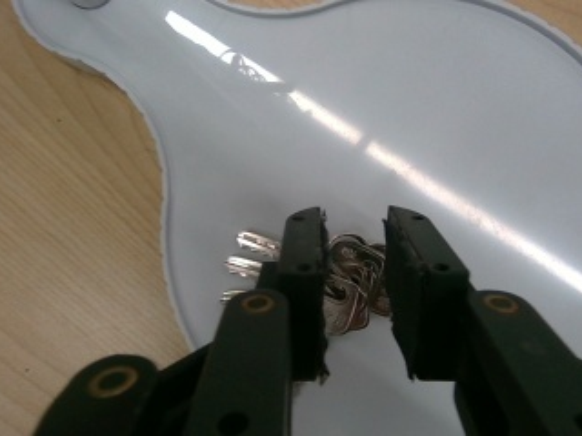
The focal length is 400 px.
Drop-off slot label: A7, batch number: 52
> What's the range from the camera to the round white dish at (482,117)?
~13.0 centimetres
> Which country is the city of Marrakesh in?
Marrakesh is in Morocco.
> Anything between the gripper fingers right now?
Some shiny metal pieces that look like keys sit between the open fingers, but I can't tell if they're being touched.
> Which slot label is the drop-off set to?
The drop-off slot label is A7.
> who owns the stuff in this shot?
Can't tell from a photo.
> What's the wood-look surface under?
The pale, glossy tray.
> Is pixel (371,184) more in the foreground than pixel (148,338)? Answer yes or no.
yes
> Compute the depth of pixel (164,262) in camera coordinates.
~14.3 centimetres
